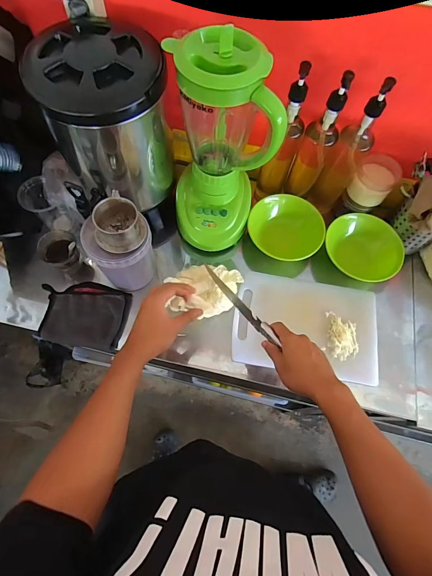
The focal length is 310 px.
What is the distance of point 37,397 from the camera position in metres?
1.30

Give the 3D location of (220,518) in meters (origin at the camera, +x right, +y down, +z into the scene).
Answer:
(0.005, 0.246, 0.331)

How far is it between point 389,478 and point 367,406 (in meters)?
0.27

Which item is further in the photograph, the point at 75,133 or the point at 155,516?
the point at 75,133

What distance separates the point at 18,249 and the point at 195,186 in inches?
17.65

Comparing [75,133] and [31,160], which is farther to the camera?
[31,160]

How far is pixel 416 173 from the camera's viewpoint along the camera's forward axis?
0.61m

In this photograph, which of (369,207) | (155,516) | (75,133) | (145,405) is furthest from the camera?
(145,405)

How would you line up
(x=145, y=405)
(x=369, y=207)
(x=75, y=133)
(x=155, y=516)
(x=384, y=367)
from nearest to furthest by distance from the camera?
(x=155, y=516) < (x=75, y=133) < (x=384, y=367) < (x=369, y=207) < (x=145, y=405)

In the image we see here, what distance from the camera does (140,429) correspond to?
1.25 meters

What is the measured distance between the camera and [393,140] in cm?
66.6

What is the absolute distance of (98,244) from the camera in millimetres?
570

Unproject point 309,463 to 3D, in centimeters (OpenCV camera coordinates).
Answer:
(37.2, 70.1, 124.1)

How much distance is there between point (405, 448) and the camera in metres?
1.26

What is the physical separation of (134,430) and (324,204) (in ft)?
3.57

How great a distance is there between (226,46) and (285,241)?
0.39 m

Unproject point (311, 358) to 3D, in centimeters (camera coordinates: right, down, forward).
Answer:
(14.5, 10.7, 47.0)

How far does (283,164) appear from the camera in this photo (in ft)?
2.21

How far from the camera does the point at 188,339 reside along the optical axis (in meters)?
0.80

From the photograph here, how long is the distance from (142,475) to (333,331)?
1.495ft

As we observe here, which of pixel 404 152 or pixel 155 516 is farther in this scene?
pixel 404 152

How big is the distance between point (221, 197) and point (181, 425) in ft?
3.26

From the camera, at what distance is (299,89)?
539 millimetres
